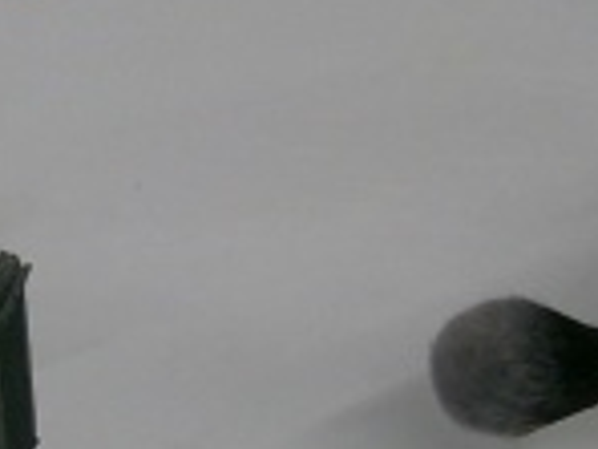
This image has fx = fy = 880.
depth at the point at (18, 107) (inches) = 12.8
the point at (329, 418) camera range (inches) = 9.0
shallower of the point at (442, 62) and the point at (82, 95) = point at (82, 95)
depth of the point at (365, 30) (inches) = 16.5
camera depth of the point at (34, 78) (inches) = 13.4
